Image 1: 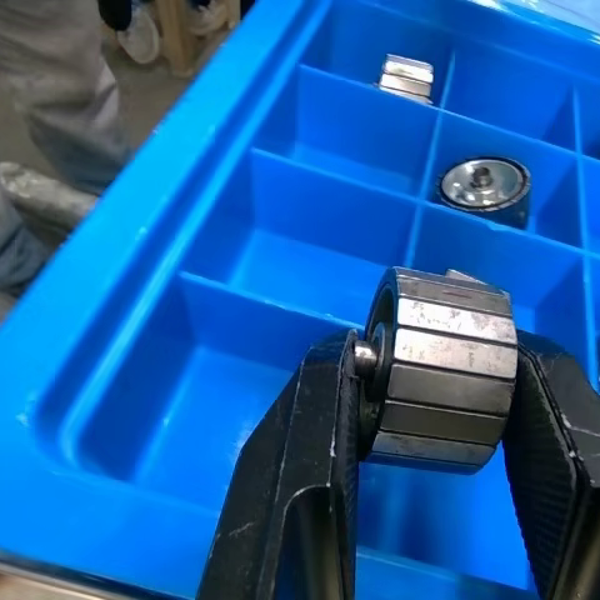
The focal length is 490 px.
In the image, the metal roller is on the right.
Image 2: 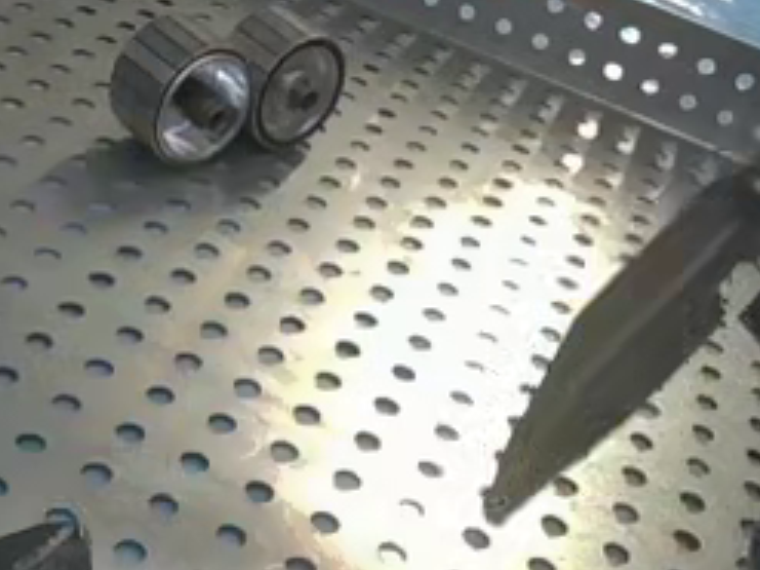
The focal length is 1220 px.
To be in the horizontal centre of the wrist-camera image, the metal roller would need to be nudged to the right.
